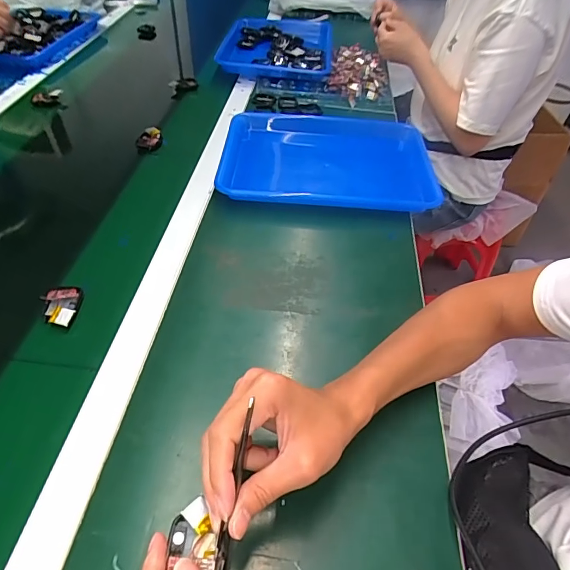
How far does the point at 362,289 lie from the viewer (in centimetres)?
50.7

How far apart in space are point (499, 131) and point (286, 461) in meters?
0.854

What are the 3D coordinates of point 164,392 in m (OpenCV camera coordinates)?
(-0.117, 0.104, 0.406)

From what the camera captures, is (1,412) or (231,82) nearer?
(1,412)

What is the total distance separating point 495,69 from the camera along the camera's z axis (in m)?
0.758

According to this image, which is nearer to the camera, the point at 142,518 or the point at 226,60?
the point at 142,518

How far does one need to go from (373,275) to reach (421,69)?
1.952ft

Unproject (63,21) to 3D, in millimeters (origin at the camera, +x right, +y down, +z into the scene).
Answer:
(-555, -660, 1051)

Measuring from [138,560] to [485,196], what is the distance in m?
0.996

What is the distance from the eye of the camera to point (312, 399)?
311 millimetres

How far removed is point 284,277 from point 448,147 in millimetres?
666

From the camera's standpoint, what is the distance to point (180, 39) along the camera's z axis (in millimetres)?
1605

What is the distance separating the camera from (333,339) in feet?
1.514

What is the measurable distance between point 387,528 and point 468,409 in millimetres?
669

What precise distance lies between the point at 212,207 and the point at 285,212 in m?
0.107

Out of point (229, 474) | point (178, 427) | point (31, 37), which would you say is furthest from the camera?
point (31, 37)

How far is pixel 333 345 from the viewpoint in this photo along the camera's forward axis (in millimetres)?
456

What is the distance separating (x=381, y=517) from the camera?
0.344m

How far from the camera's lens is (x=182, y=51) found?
62.87 inches

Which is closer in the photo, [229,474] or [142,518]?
[229,474]

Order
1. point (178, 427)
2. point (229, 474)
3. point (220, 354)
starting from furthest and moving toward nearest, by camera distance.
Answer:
point (220, 354) > point (178, 427) > point (229, 474)

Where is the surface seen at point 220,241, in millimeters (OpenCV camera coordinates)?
(-84, -57, 550)

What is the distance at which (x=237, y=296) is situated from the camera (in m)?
0.488
